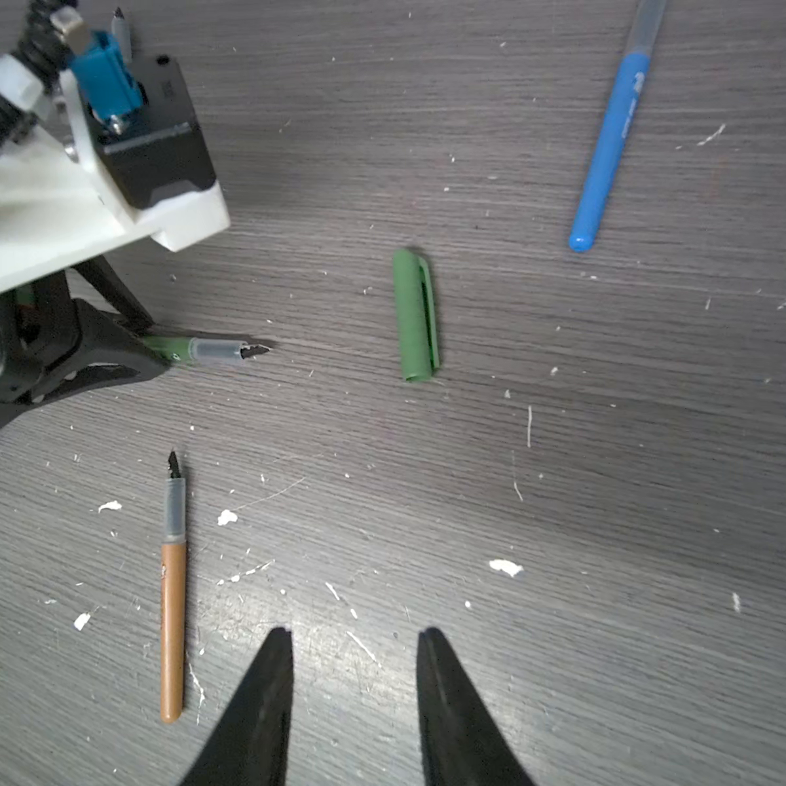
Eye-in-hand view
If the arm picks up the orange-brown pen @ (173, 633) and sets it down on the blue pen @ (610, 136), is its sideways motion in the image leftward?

no

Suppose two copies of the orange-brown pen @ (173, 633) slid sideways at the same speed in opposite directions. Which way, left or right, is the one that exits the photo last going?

right

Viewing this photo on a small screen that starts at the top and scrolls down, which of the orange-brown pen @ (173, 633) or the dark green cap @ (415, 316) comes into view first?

the dark green cap

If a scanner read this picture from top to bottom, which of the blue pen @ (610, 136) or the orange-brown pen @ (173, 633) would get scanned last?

the orange-brown pen

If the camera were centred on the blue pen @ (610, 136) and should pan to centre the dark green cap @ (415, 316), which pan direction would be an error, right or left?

right

